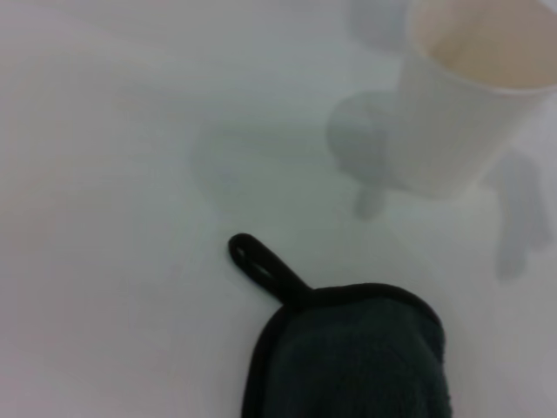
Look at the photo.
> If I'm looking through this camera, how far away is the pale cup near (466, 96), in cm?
20.2
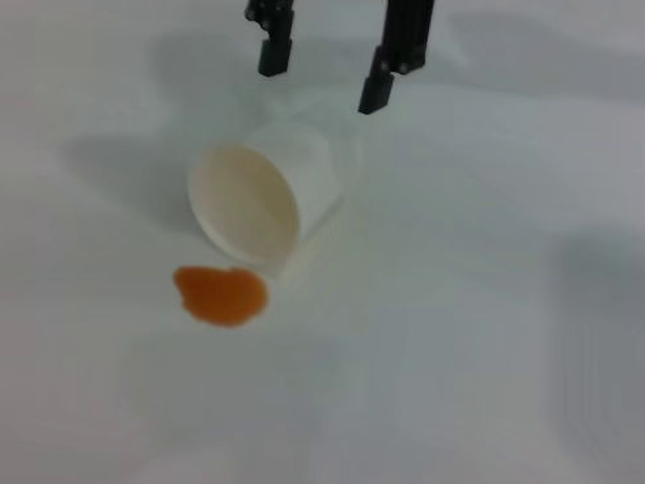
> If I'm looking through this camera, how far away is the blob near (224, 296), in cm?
40.9
